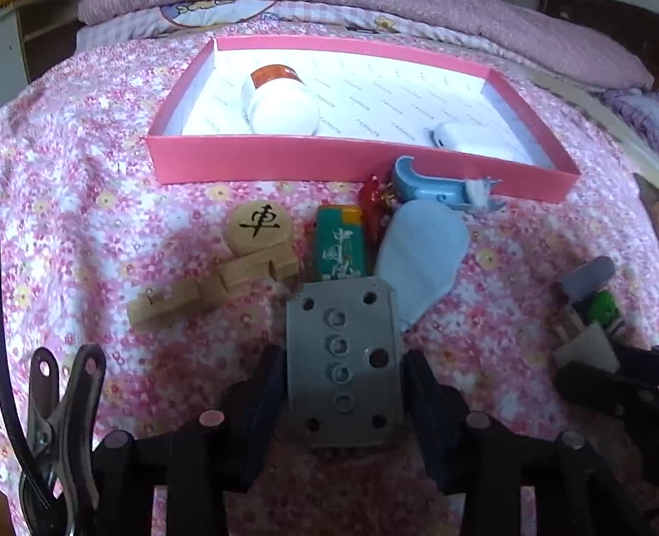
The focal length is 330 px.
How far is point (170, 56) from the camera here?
0.322 m

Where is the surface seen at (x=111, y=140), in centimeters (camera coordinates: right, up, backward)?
(-15.3, 8.9, -18.1)

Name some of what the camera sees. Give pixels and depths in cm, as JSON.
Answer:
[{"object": "grey perforated plate", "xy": [341, 362], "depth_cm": 11.0}, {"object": "wooden chess disc", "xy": [258, 226], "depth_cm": 14.8}, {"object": "white case", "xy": [469, 137], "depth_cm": 19.5}, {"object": "white bottle", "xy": [279, 99], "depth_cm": 16.4}, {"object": "pink box", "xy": [355, 162], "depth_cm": 16.7}, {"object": "green lighter", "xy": [340, 248], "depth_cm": 14.6}]

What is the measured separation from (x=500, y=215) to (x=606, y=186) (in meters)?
0.191

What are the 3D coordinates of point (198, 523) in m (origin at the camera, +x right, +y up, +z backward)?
(-0.025, -0.047, -0.044)

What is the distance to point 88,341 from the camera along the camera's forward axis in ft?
0.337

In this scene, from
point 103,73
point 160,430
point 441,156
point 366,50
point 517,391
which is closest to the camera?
point 160,430

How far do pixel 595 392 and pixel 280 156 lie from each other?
18.9cm

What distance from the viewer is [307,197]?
0.173 meters

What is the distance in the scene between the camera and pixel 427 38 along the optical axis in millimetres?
676

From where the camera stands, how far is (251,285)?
14.0cm

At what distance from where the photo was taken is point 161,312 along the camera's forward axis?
0.392 ft

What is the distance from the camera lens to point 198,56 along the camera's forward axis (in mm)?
205

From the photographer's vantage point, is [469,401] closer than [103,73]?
Yes

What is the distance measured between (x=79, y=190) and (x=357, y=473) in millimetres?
191

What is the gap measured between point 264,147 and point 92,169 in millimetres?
110

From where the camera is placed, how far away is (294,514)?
93 mm

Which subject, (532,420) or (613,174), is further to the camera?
(613,174)
